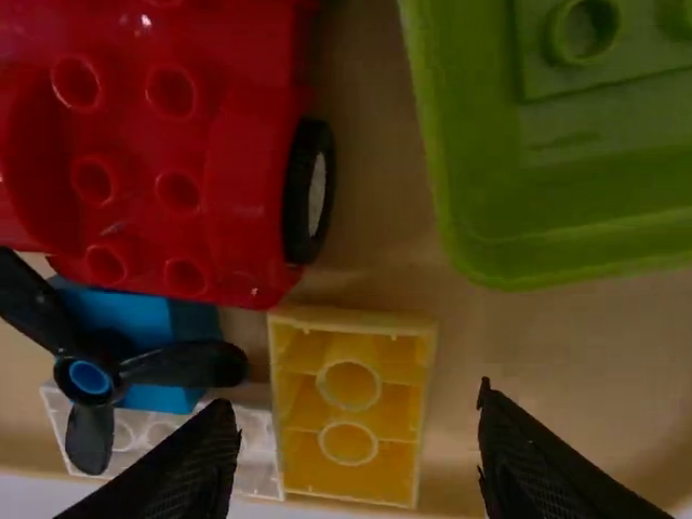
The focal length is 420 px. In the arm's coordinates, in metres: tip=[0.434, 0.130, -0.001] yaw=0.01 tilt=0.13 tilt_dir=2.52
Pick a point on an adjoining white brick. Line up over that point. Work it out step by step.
Adjoining white brick: pixel (250, 450)
Where the gripper would land: (357, 416)
Offset right in the image ≈ -0.030 m
Offset up in the image ≈ -0.021 m
Image right, in the arm's axes = (cos(yaw), sin(yaw)) = (cos(0.01), sin(0.01)) = (1.000, 0.010)
Image up, in the arm's axes = (-sin(yaw), cos(yaw)) = (-0.010, 1.000)
Move = offset right × image right + offset up × image up = -0.030 × (1.000, 0.010) + (-0.021) × (-0.010, 1.000) = (-0.030, -0.021) m
Target = tip + move = (0.434, 0.130) + (-0.030, -0.021) = (0.404, 0.109) m
Distance to move = √((-0.030)² + (-0.021)²) = 0.037 m
Lined up before moving (within 0.02 m)? 0.037 ≥ 0.02, so no
